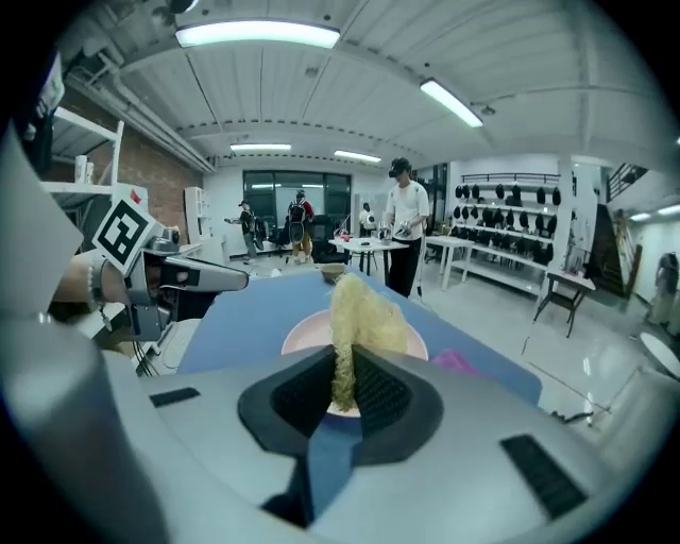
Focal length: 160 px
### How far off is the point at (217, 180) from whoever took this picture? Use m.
3.403 meters

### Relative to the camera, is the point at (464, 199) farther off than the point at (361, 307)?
yes

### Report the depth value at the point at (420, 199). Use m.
1.501 meters

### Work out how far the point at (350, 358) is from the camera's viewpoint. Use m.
0.096 meters

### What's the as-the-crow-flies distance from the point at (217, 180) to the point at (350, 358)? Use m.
5.404 meters

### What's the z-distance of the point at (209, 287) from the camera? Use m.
0.151 meters

